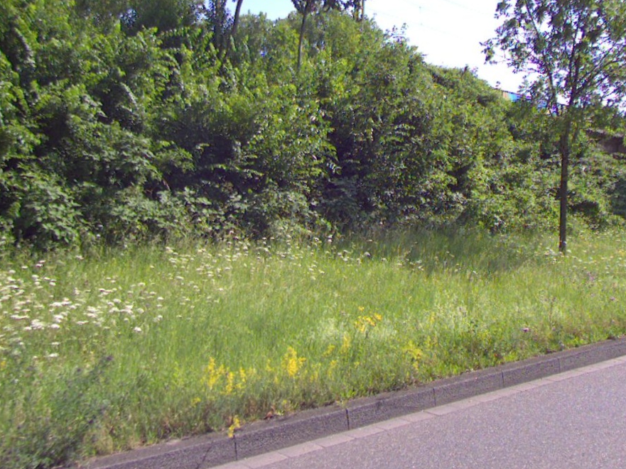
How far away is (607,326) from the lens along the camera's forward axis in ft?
27.8

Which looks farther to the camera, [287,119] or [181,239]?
[287,119]

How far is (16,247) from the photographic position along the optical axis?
905cm

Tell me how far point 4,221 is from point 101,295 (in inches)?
103

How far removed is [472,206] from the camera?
17.9m

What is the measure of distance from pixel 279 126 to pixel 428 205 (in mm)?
5958

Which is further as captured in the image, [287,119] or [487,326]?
[287,119]

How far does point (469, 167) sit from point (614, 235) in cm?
463

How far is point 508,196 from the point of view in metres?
20.7

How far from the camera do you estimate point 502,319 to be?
771 cm

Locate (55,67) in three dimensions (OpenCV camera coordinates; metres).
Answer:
(-4.32, -2.71, 11.55)

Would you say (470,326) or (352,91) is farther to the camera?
(352,91)

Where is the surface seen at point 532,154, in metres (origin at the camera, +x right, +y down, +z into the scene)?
(7.60, -2.69, 24.94)

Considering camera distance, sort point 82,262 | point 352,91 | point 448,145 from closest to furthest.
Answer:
point 82,262 → point 352,91 → point 448,145

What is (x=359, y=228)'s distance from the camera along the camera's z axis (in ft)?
48.2

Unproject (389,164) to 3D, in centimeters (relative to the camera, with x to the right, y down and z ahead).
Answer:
(173, -153, 1616)

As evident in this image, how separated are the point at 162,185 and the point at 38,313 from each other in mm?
5137

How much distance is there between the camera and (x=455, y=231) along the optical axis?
16.8 m

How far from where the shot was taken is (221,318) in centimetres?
677

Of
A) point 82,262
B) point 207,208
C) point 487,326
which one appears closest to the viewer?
point 487,326

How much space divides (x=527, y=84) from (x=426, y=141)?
3.43m

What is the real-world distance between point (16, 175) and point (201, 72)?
577 cm

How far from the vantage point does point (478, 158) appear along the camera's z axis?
20.0 meters
